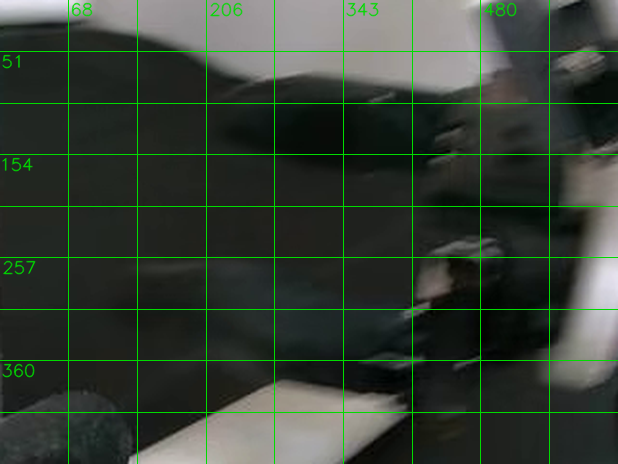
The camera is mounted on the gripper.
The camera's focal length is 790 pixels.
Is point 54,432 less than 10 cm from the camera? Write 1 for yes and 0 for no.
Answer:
1
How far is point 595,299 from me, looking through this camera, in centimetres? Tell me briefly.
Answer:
17.8 cm from the camera.
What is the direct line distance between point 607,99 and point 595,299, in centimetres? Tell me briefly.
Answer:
About 4.5 cm, straight-line.
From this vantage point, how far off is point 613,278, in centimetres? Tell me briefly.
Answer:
Its depth is about 17.8 cm.
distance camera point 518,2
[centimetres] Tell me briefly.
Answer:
That's 15.8 cm.
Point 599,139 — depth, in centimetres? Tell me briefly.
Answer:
Approximately 18.3 cm.
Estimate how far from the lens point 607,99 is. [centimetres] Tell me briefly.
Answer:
Around 17.6 cm.
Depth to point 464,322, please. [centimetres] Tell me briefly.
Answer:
Looks like 18.6 cm.
